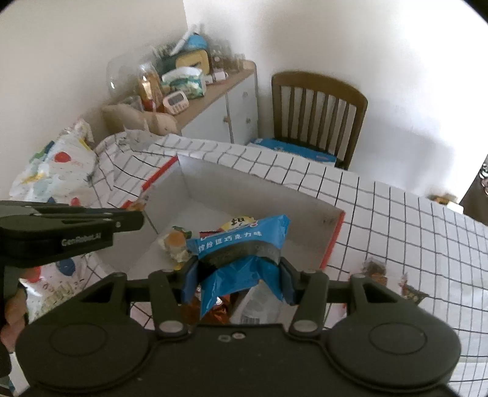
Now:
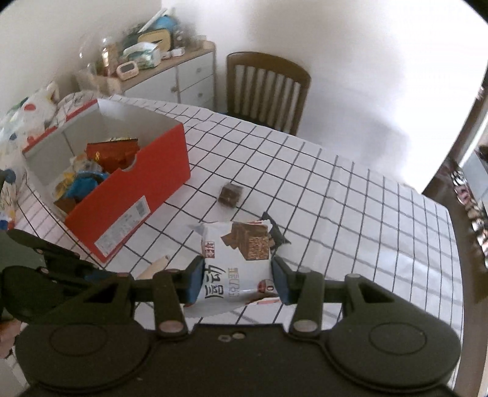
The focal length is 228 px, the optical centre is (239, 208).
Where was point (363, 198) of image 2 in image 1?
[456, 246]
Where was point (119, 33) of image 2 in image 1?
[153, 57]
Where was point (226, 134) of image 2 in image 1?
[336, 192]
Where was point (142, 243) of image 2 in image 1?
hidden
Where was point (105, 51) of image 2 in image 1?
[146, 80]
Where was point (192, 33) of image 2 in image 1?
[229, 52]
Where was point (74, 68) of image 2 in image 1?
[103, 99]
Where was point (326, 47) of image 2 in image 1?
[375, 65]
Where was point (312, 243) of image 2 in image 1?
[435, 301]
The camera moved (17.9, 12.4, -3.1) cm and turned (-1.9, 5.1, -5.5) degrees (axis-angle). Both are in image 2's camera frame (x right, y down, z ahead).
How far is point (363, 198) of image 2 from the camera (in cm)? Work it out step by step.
Match in image 1: (456, 246)
Lens distortion: too large to triangulate
Estimated depth ~ 36.3 cm
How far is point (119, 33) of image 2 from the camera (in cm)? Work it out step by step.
Match in image 1: (153, 57)
Lens distortion: too large to triangulate
Estimated depth ~ 61.6 cm
